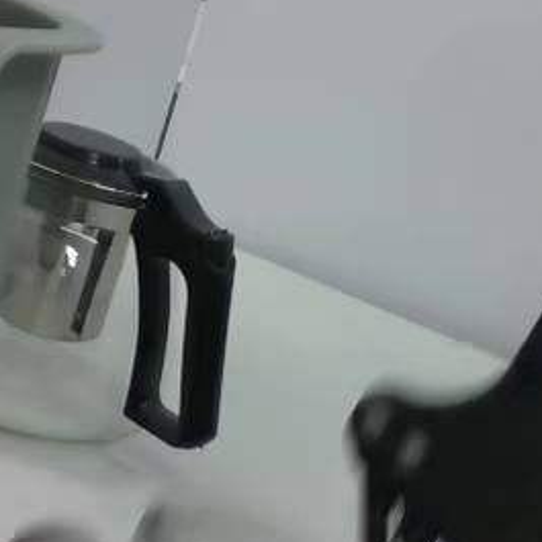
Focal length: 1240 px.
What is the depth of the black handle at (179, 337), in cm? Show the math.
True size ≈ 10.8 cm
Edges: (177, 446), (184, 183)
Size in the image = √((184 − 177)² + (446 − 183)²) = 263 px
Depth = focal length × true size / size in the image = 1240 × 10.8 / 263 = 50.9 cm
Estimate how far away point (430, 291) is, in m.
0.90
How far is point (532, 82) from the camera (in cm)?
84.3
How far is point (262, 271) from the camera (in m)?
0.89
